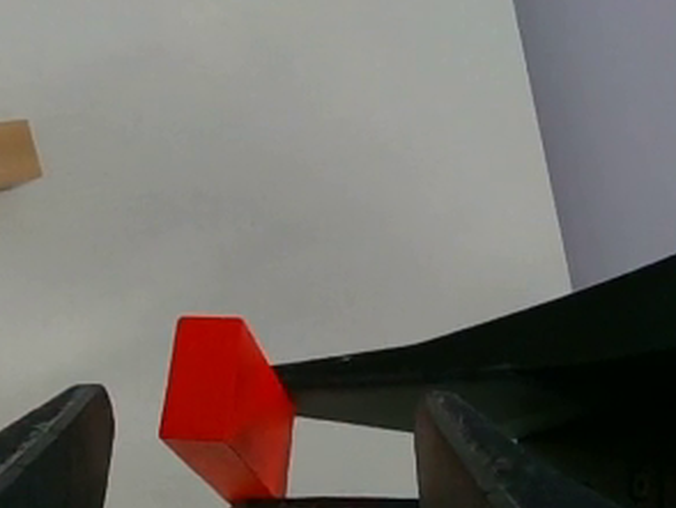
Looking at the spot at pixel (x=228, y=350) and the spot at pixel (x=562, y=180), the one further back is the spot at pixel (x=562, y=180).
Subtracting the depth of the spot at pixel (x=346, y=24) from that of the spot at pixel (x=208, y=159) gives -4.4 in.
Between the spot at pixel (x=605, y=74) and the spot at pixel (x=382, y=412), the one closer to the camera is the spot at pixel (x=382, y=412).
